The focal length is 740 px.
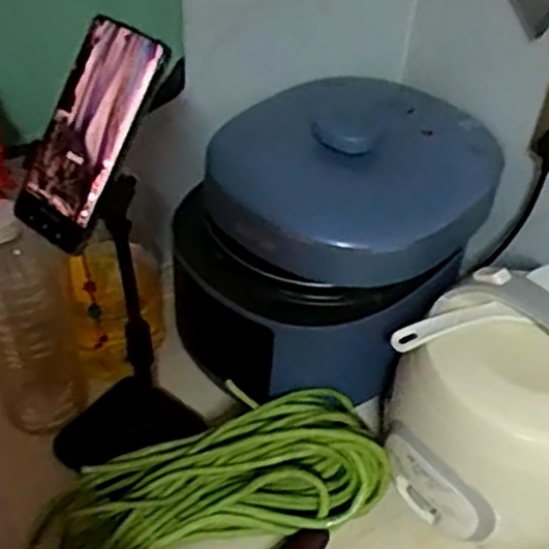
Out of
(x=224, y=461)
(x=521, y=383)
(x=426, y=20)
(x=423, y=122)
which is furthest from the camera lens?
(x=426, y=20)

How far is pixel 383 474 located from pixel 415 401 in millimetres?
95

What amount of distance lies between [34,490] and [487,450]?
623 millimetres

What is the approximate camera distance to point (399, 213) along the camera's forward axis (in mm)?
683

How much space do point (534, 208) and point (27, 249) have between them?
1.697ft

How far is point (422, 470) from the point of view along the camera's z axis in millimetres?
650

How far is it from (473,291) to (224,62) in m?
0.361

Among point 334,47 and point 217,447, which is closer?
point 217,447

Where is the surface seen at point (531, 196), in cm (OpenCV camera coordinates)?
(27.5, -8.3, 78.4)

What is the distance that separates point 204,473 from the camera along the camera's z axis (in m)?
0.684

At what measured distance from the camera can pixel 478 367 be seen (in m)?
0.622

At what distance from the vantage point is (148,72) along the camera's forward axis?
1.651ft

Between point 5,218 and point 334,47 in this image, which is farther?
point 334,47

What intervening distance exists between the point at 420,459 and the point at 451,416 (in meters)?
0.055

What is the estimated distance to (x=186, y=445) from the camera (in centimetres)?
70.5

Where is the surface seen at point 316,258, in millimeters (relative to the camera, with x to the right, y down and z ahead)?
(39, -14, 685)

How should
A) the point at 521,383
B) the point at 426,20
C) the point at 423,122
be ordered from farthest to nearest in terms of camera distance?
the point at 426,20 > the point at 423,122 > the point at 521,383

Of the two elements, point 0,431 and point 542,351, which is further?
point 0,431

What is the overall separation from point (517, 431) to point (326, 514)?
0.198 metres

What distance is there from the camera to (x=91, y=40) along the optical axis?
53.5 cm

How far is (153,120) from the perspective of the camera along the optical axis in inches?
31.52

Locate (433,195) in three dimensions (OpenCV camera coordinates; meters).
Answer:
(0.149, -0.074, 0.690)

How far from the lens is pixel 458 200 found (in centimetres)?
69.8
